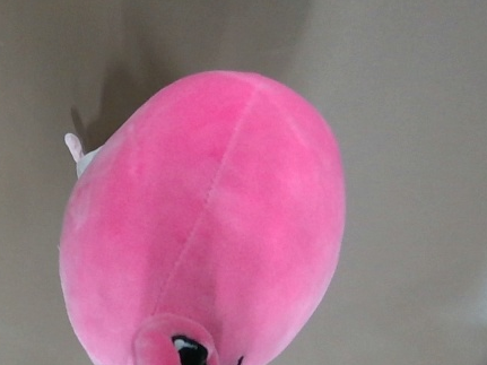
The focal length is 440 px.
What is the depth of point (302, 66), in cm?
43.3
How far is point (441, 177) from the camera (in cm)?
46.8
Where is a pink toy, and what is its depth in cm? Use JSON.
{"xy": [205, 218], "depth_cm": 17.0}
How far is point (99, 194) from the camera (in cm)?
18.3
